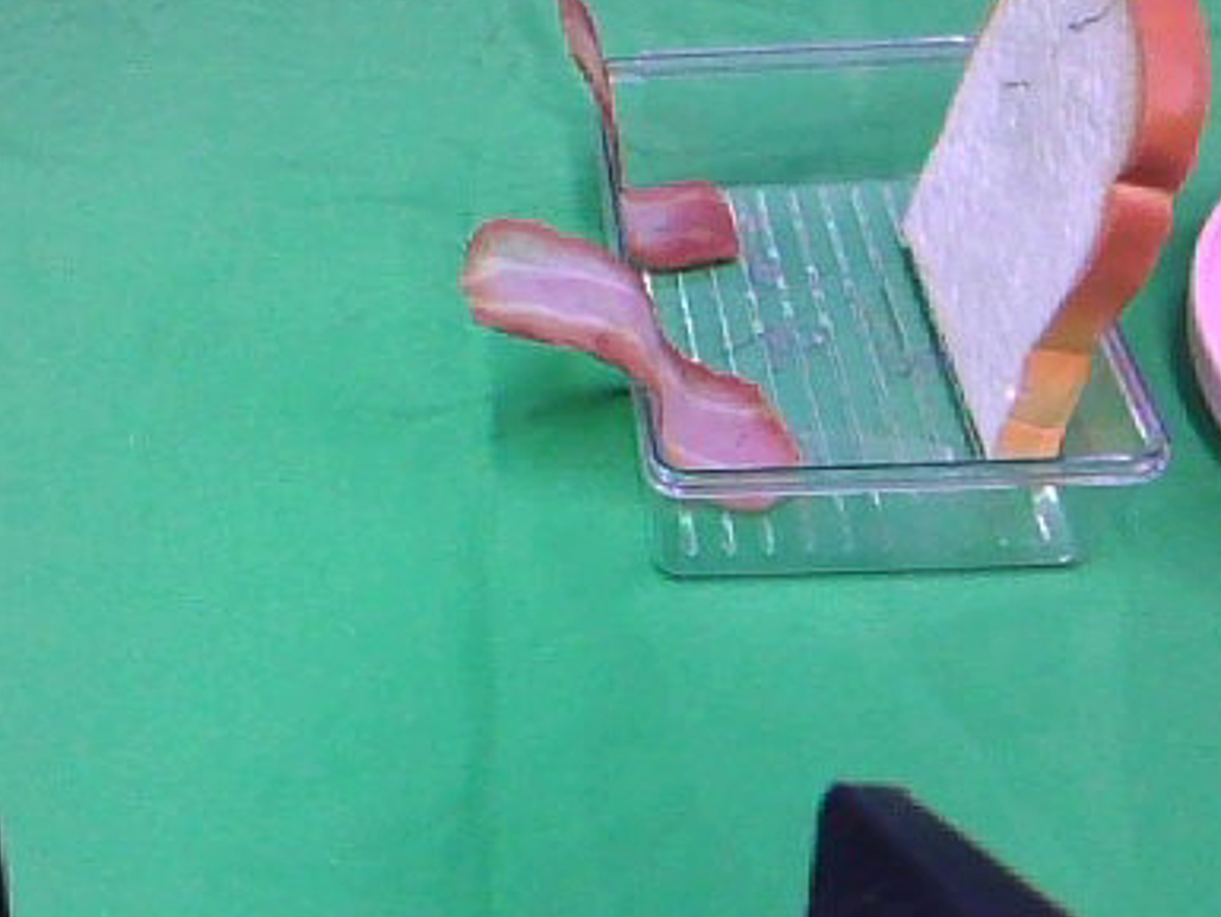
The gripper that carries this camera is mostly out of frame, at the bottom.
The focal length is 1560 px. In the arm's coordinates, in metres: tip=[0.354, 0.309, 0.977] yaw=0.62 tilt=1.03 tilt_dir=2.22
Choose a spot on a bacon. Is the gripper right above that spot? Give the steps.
Bacon: pixel (626, 360)
Spot straight below the gripper: below the image
Error right in the image ≈ 0.056 m
Error up in the image ≈ 0.237 m
Image right, in the arm's axes = (cos(yaw), sin(yaw)) = (cos(0.62), sin(0.62)) = (0.814, 0.581)
Image up, in the arm's axes = (-sin(yaw), cos(yaw)) = (-0.581, 0.814)
Move = error right * image right + error up * image up = 0.056 * (0.814, 0.581) + 0.237 * (-0.581, 0.814) = (-0.092, 0.225) m
Target = tip + move = (0.354, 0.309) + (-0.092, 0.225) = (0.262, 0.534) m
Distance to move = sqrt((-0.092)^2 + 0.225^2) = 0.243 m
Lined up (within 0.02 m)? 0.243 >= 0.02, so no
